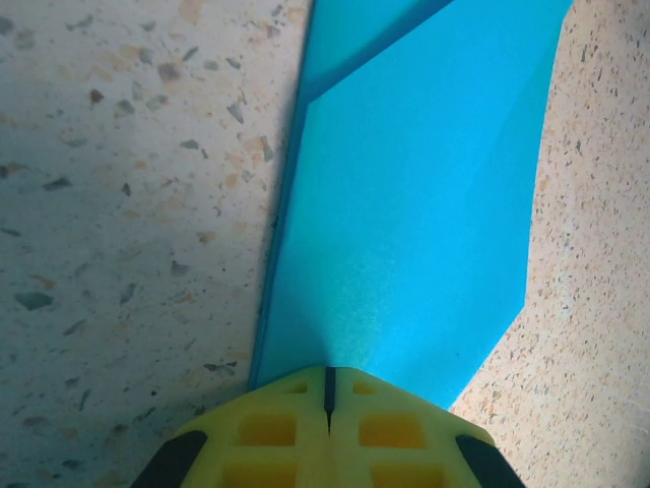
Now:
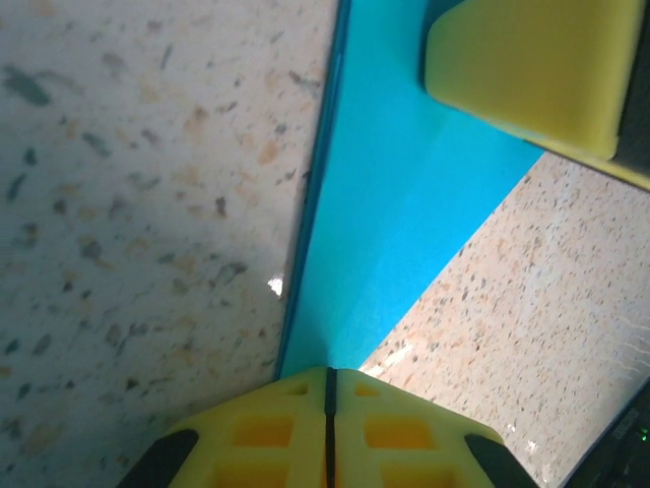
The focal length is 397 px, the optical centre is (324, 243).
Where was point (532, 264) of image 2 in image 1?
[493, 415]
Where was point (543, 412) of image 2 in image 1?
out of view
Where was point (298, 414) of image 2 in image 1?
on the gripper
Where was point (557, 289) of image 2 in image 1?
[527, 425]
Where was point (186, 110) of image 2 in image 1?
[105, 430]
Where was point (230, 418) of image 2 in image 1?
on the gripper
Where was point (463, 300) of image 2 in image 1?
hidden
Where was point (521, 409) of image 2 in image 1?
out of view
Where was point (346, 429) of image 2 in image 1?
on the gripper
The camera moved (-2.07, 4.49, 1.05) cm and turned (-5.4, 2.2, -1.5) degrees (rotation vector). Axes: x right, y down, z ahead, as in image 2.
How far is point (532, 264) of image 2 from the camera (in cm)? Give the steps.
Same point in image 1: (493, 415)
Lens distortion: small
Without the rotation = (493, 415) rotated by (5.4, -2.2, 1.5) degrees = (466, 374)
Shift in y = 374 - 264 = 110 px
Pixels from centre = 374 - 243 = 131 px
Depth = (focal length × move down - pixels from centre × move ahead) / shift = (397 × 4.49 - 131 × 1.05) / 110 = (1782.53 - 137.55) / 110 = 1644.98 / 110 = 15.0 cm
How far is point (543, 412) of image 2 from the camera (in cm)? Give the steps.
Same point in image 1: out of view, so can't triangulate
Estimated depth ≈ 20.5 cm
